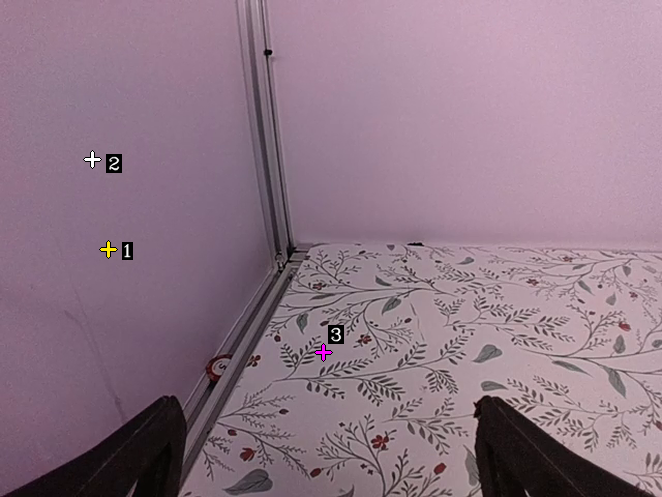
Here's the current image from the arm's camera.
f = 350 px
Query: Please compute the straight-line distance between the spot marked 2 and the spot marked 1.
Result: 2.6 in
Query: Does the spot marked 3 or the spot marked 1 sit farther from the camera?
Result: the spot marked 3
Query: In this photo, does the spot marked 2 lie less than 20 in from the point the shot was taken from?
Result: yes
